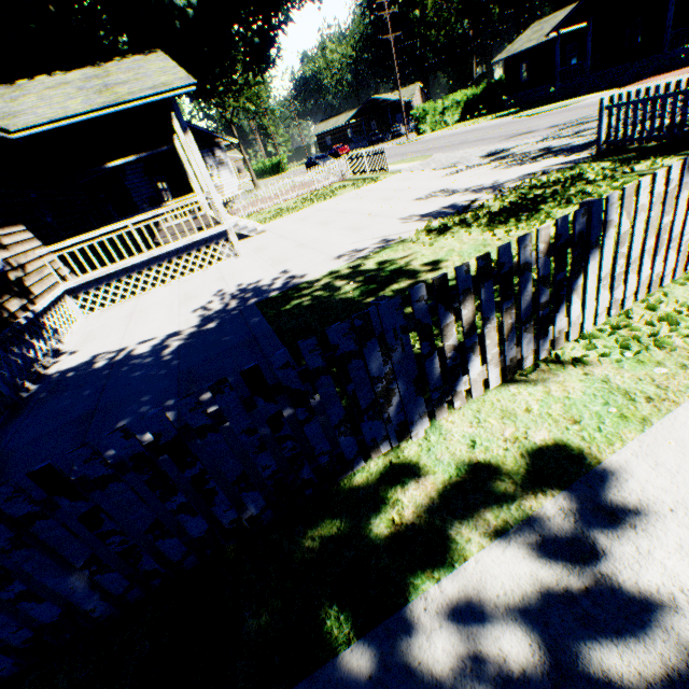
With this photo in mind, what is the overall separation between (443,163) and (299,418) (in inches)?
671

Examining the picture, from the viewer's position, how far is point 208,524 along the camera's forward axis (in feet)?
7.75

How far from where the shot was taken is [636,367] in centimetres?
289

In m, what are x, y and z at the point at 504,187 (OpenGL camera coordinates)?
(4.19, 4.10, -9.02)

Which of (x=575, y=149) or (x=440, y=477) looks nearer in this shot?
(x=440, y=477)

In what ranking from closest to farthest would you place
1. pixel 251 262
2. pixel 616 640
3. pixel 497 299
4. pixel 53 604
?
1. pixel 616 640
2. pixel 53 604
3. pixel 497 299
4. pixel 251 262

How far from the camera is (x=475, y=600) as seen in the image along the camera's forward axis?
73.7 inches

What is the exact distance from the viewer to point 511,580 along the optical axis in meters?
1.90

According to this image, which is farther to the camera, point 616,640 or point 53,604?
point 53,604

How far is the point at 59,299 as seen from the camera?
9359mm

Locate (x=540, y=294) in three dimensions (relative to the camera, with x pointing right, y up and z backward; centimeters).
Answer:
(164, 42, -287)

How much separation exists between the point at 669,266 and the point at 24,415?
9006mm

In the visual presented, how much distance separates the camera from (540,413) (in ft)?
9.09

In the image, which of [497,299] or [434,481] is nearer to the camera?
[434,481]

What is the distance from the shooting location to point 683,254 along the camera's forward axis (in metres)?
3.53

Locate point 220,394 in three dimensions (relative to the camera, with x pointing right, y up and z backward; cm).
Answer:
(-74, -30, -204)

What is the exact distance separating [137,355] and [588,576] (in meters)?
6.99

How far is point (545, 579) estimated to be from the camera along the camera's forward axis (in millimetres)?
1860

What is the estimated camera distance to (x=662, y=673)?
147cm

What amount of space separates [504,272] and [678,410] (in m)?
1.56

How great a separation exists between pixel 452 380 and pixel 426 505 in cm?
98

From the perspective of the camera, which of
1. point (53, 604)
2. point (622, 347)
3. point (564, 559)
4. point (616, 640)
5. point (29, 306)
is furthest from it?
point (29, 306)

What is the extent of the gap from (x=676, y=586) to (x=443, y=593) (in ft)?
3.69
